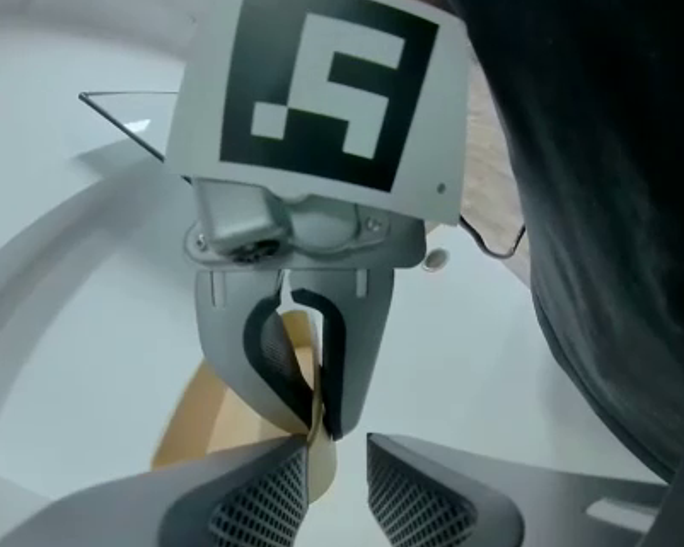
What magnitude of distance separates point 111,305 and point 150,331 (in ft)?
0.427

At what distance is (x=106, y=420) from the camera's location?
0.378 meters

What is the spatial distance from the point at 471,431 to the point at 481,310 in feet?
0.762

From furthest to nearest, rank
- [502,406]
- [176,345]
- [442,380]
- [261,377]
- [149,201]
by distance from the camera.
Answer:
[149,201] > [176,345] > [442,380] > [502,406] > [261,377]

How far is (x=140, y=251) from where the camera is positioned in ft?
2.450

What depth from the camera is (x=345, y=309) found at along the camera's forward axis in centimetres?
11.7

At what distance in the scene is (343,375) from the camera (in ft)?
0.390

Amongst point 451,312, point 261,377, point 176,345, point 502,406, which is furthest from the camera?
point 176,345

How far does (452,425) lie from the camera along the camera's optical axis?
365 mm

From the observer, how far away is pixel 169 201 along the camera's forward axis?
102.6 cm

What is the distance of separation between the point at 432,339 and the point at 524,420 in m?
0.222

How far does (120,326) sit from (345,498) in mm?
680

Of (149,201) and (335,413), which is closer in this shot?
(335,413)

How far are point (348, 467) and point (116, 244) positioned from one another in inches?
35.80

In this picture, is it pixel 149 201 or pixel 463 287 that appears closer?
pixel 463 287

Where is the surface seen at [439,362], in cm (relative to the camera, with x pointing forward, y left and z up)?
(44.6, -18.3, -16.3)

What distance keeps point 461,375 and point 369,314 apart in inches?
15.27

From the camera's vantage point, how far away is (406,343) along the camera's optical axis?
506 millimetres

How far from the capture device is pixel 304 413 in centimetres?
12.1

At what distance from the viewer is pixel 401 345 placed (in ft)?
1.673

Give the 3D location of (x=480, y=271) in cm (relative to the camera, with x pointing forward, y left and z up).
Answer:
(53.7, -30.6, 0.9)

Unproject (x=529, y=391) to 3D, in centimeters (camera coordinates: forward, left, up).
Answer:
(35.2, -32.0, -19.0)

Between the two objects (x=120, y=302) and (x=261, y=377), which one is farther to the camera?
(x=120, y=302)
